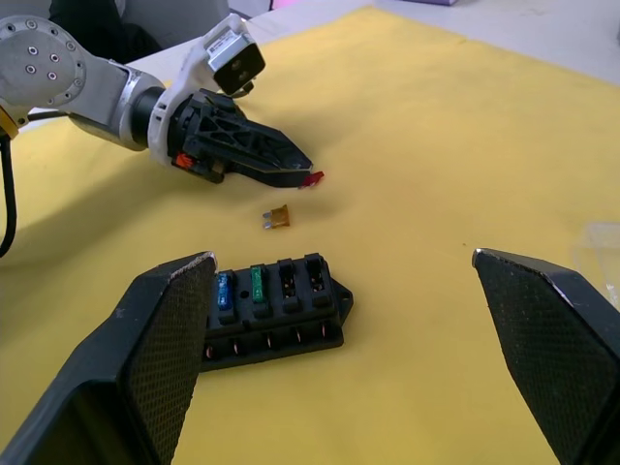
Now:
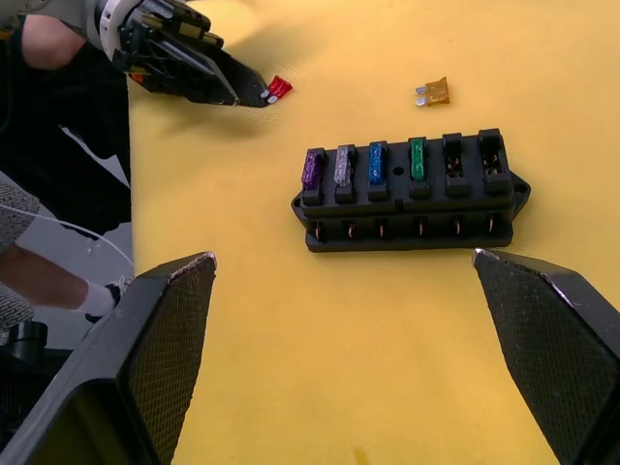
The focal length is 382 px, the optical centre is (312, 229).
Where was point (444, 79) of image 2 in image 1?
[284, 206]
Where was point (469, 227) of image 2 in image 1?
[307, 335]
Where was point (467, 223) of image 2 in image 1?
[305, 332]
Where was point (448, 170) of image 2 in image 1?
[284, 289]
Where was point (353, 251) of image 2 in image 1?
[214, 370]
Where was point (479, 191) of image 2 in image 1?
[309, 305]
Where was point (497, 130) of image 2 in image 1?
[317, 254]
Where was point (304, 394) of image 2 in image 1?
out of view
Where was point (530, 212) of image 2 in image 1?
[356, 314]
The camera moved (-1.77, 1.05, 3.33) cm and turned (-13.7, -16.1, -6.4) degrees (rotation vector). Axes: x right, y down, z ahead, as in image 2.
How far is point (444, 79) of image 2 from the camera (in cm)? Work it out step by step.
In image 1: (284, 206)
Lens distortion: small
Corrected for the turn = (284, 206) rotated by (13.7, 16.1, 6.4) degrees = (402, 112)
Shift in x = 402 - 444 = -42 px
Pixels from centre = 402 - 312 = 90 px
Depth = (focal length × move right - pixels from centre × move ahead) / shift = (382 × (-1.77) - 90 × 3.33) / (-42) = (-676.14 - 299.7) / (-42) = -975.84 / (-42) = 23.2 cm
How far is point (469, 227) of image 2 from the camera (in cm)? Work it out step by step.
In image 1: (307, 335)
Lens distortion: small
Corrected for the turn = (307, 335) rotated by (13.7, 16.1, 6.4) degrees = (408, 247)
Shift in x = 408 - 469 = -61 px
Pixels from centre = 408 - 312 = 96 px
Depth = (focal length × move right - pixels from centre × move ahead) / shift = (382 × (-1.77) - 96 × 3.33) / (-61) = (-676.14 - 319.68) / (-61) = -995.82 / (-61) = 16.3 cm
